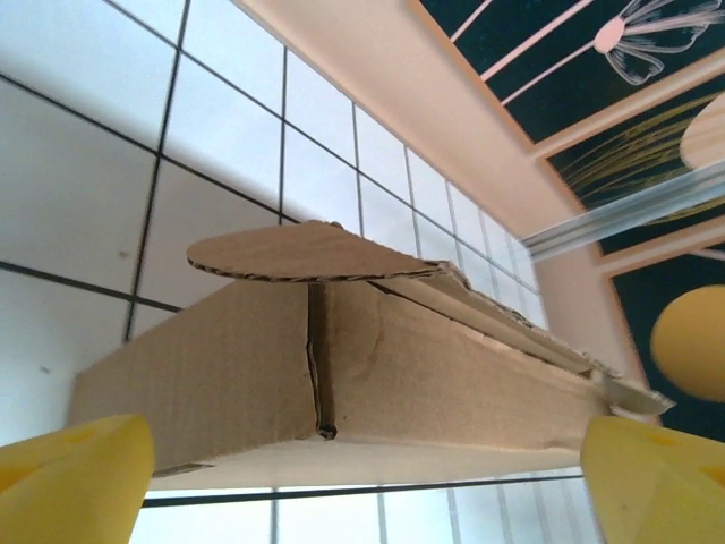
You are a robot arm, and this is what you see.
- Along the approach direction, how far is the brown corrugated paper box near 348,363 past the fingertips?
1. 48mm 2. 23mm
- 2. 23mm
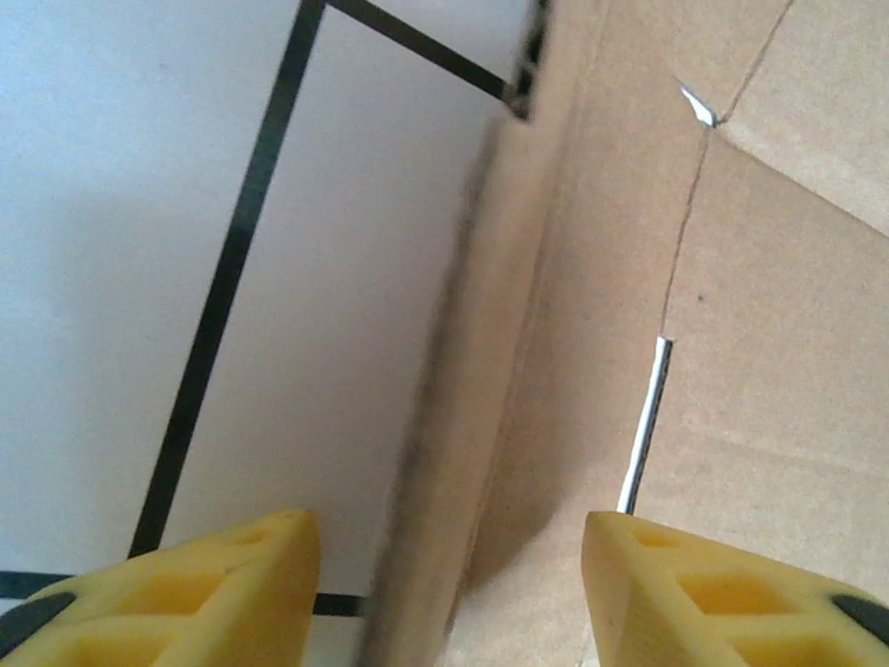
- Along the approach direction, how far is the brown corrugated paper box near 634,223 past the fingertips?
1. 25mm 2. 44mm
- 2. 44mm
